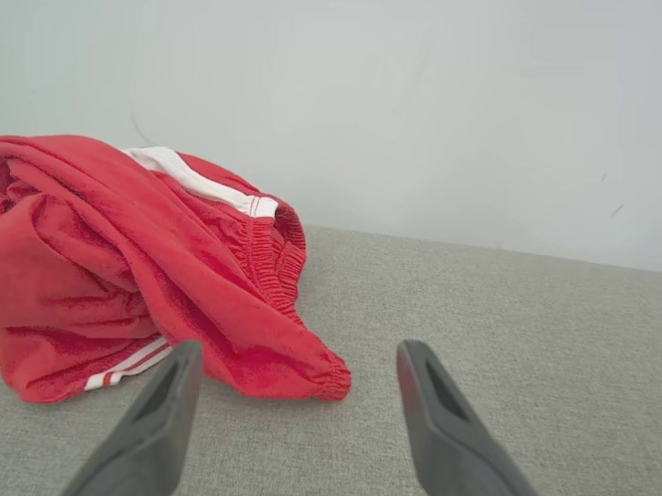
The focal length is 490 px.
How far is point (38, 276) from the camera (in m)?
0.202
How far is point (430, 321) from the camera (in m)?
0.307
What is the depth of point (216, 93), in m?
0.530
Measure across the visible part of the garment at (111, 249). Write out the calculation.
Actual size ≈ 12.0 cm
Opposite edges: (111, 146), (113, 383)
Apparent size = √((113 − 111)² + (383 − 146)²) = 237 px
